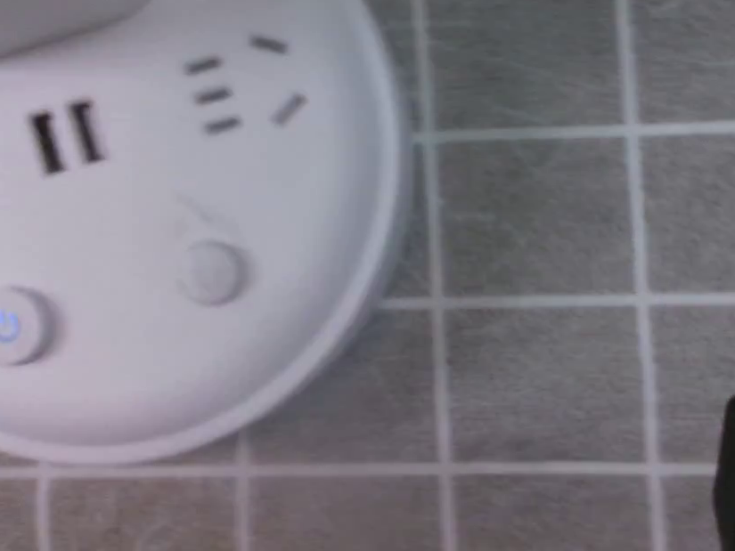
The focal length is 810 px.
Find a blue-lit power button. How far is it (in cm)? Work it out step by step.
Pixel: (13, 322)
Edges: (7, 365), (20, 289)
Size in the image = sqrt((20 - 7)^2 + (365 - 289)^2) = 77 px
Real size ≈ 1.6 cm
Distance = focal length * real size / size in the image = 810 * 1.6 / 77 = 16.8 cm
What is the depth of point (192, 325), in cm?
16.5
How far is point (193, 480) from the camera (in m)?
0.193
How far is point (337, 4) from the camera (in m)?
0.170
